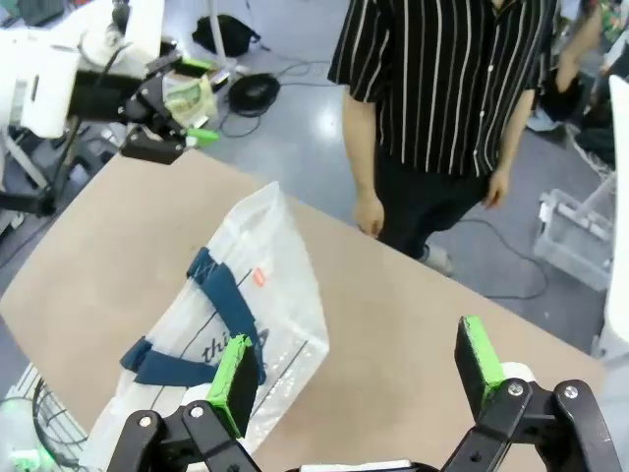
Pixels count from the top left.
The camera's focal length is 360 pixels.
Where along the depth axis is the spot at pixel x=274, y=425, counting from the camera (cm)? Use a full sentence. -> From the viewpoint of this photo, the spot at pixel x=274, y=425 is 49.9 cm away.
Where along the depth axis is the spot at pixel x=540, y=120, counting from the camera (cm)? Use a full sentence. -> From the viewpoint of this photo, the spot at pixel x=540, y=120 is 168.1 cm away.
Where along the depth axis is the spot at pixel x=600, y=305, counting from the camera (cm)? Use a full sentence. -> From the viewpoint of this photo, the spot at pixel x=600, y=305 is 123.6 cm away.
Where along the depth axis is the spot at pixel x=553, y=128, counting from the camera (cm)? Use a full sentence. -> From the viewpoint of this photo, the spot at pixel x=553, y=128 is 167.9 cm away.
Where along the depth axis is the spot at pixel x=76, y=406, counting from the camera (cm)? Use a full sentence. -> From the viewpoint of this photo, the spot at pixel x=76, y=406 is 51.3 cm away.
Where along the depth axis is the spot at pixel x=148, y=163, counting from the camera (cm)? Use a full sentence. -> From the viewpoint of this photo, the spot at pixel x=148, y=163 is 84.2 cm away.
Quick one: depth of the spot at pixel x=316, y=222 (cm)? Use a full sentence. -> The z-distance from the camera to the spot at pixel x=316, y=222 is 68.6 cm.
